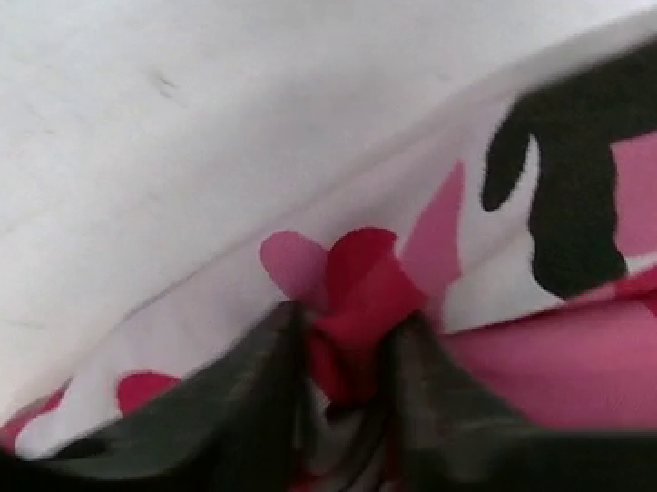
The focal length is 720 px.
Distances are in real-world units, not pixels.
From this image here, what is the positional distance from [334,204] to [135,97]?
0.151ft

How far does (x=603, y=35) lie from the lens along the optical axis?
0.119 m

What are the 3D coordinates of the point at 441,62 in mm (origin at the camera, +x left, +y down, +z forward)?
(-21, -33, 128)

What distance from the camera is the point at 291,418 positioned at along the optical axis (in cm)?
13.6

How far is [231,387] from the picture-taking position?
0.323ft

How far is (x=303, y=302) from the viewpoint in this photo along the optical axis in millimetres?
146

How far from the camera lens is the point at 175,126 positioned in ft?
0.484

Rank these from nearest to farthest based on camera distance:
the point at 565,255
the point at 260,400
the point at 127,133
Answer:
the point at 260,400, the point at 565,255, the point at 127,133

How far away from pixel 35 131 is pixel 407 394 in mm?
105

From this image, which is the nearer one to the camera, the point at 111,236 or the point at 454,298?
the point at 454,298

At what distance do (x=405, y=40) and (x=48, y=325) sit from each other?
11.5 centimetres

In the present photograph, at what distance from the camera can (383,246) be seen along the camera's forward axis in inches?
5.42

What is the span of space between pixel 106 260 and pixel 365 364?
6.9 centimetres

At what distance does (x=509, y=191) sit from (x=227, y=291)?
0.063m

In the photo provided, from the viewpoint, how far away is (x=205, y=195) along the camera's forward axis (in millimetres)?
153

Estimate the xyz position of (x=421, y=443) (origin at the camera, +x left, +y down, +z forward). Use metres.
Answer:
(-0.010, 0.022, 0.078)

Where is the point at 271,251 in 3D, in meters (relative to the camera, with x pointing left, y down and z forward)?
(0.012, 0.001, 0.150)

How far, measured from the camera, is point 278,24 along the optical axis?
133mm

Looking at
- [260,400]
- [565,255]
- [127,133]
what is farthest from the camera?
[127,133]

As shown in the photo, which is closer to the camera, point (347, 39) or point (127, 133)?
point (347, 39)

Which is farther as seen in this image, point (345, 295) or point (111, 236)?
point (111, 236)

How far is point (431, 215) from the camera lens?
132 mm

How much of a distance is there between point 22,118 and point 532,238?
109 mm
